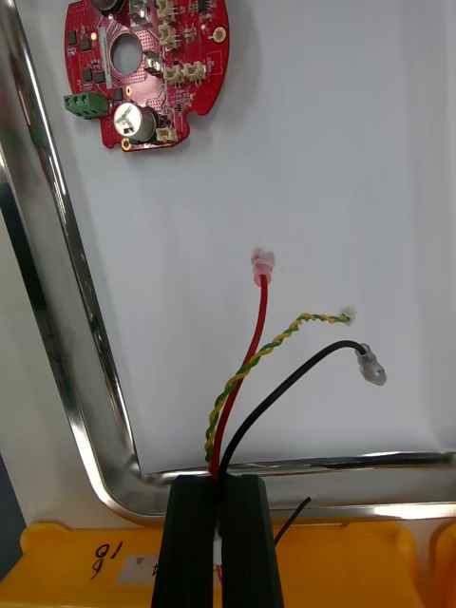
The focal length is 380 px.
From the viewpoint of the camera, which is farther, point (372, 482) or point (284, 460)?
point (284, 460)

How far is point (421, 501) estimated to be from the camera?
8.16 inches

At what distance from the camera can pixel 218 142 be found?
19.6cm

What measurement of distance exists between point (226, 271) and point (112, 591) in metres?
0.21

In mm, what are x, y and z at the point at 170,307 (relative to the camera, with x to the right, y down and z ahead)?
(-30, 2, 225)

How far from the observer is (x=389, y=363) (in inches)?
8.49

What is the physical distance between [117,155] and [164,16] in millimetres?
69

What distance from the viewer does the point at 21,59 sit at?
0.20m

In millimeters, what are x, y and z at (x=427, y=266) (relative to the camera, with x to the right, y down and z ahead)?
(110, -20, 199)

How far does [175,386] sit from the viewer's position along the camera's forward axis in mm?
239

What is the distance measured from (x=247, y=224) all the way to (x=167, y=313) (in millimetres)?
71

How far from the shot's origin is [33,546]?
28.1 cm

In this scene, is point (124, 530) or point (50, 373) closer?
point (50, 373)

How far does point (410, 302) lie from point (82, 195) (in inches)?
7.66

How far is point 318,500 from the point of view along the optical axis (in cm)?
22.0

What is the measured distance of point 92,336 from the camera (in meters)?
0.23

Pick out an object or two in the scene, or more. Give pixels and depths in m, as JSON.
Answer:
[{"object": "metal tray", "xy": [57, 313], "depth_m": 0.208}, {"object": "yellow bin", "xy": [94, 560], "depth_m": 0.258}]

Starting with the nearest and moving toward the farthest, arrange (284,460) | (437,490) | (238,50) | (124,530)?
(238,50) < (437,490) < (284,460) < (124,530)
